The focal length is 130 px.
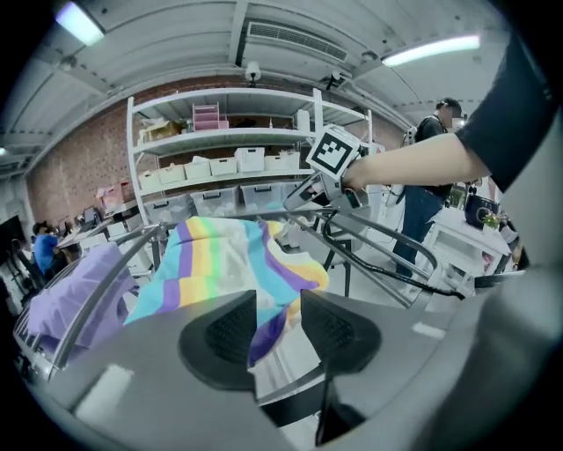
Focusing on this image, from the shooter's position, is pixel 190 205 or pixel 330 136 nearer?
pixel 330 136

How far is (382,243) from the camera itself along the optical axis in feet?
5.829

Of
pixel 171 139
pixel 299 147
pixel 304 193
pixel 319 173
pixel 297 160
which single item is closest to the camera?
pixel 319 173

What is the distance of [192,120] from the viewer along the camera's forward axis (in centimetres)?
89.1

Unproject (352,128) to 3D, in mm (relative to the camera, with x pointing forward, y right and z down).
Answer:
(2123, 1433, -1950)

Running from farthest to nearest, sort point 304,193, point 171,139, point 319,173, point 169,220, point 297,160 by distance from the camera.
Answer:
1. point 297,160
2. point 169,220
3. point 171,139
4. point 304,193
5. point 319,173

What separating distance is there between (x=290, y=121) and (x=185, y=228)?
2205 millimetres

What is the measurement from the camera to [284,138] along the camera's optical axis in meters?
1.423

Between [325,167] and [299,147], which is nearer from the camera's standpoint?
[325,167]

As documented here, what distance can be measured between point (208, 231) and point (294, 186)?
49.54 inches

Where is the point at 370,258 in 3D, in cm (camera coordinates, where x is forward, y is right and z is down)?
(148.6, 115.1, 42.5)

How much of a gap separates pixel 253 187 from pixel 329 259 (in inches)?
37.06

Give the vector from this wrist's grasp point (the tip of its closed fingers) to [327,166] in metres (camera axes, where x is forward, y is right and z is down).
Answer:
(0.098, 0.072, -0.154)

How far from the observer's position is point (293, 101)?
46.71 inches

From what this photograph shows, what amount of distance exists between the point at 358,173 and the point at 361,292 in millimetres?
1264

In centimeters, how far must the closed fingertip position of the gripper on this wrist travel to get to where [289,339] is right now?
97.5

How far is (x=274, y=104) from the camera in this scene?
49.19 inches

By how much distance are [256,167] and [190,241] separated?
1.146 m

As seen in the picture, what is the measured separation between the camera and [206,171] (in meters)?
1.107

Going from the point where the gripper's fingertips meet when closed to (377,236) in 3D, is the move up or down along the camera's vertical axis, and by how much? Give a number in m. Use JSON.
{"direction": "down", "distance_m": 0.139}

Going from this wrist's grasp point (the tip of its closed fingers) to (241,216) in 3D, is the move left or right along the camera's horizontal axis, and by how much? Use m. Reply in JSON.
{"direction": "left", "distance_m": 0.138}

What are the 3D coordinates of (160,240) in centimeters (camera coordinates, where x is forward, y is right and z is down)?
(33.2, -37.8, 4.6)

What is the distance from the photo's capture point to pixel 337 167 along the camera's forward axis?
20.3 cm

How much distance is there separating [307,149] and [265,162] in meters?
1.052

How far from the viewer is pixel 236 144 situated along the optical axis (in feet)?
5.161

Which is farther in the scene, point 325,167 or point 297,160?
point 297,160

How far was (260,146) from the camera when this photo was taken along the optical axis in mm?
1708
